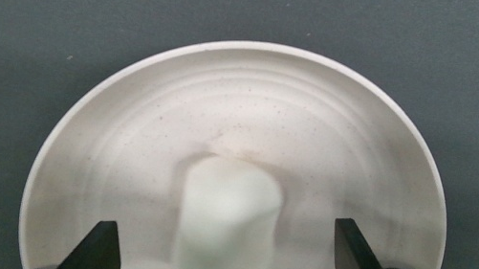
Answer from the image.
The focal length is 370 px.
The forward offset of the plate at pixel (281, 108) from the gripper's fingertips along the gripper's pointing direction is 2 cm.
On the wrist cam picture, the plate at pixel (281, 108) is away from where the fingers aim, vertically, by 6 cm up.
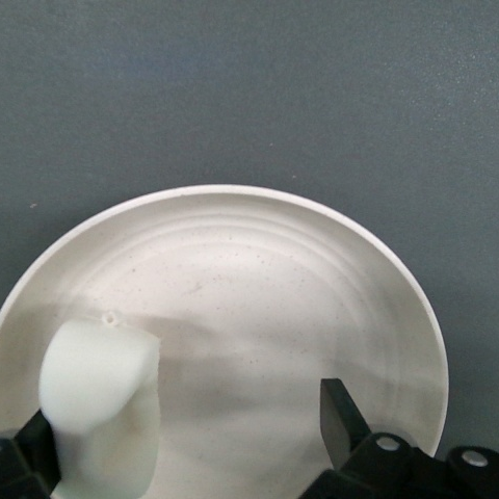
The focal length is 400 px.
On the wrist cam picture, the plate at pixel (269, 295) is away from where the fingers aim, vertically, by 4 cm up.
